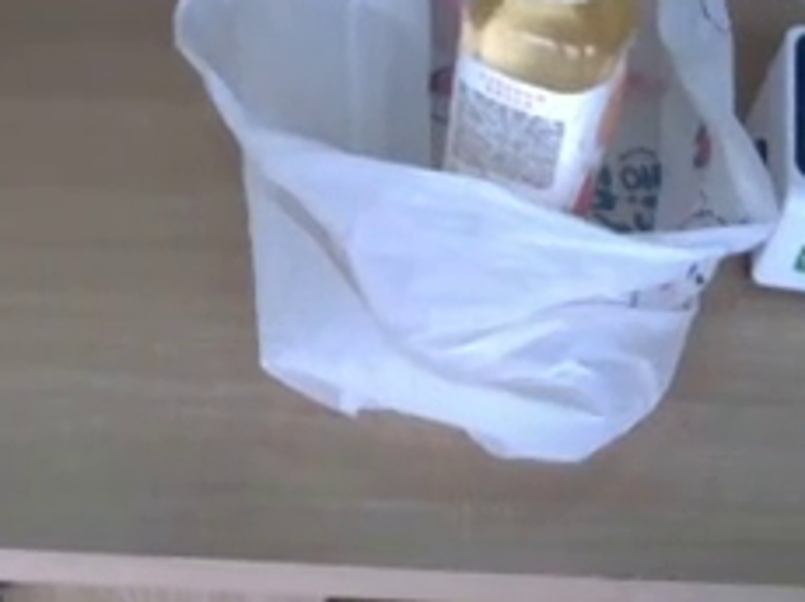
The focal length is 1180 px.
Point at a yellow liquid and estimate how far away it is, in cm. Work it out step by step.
Location: (551, 40)
Edge pixels: (467, 23), (627, 38)
Size in pixels = sqrt((627 - 467)^2 + (38 - 23)^2) = 161 px
True size: about 5.7 cm
Depth = focal length * true size / size in pixels = 1180 * 5.7 / 161 = 41.8 cm
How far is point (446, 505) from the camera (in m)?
0.461
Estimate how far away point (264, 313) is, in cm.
46.6
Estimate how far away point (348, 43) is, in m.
0.567
